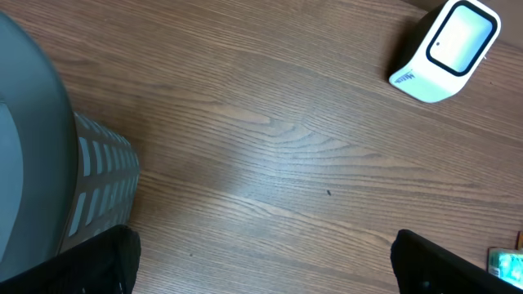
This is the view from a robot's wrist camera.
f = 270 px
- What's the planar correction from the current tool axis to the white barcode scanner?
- 0.263 m to the right and 0.056 m up
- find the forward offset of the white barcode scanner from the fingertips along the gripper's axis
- approximately 0.320 m
